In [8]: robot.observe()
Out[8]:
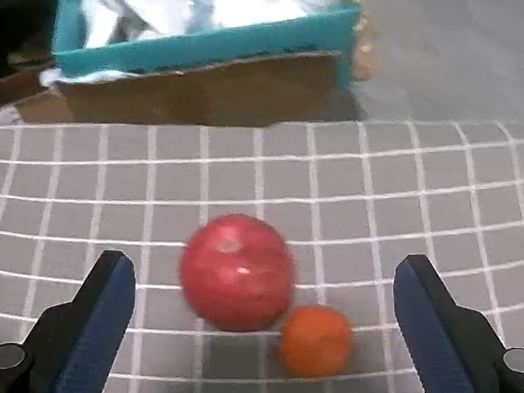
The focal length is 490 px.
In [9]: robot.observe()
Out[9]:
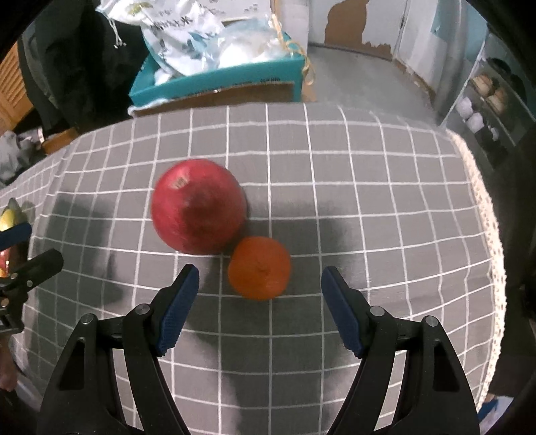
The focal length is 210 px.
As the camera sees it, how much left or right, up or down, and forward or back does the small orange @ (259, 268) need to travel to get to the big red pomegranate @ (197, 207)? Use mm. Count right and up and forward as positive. [-36, 36, -5]
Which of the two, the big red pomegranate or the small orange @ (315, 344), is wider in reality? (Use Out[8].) big red pomegranate
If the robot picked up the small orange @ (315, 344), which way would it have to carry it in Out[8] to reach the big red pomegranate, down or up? up
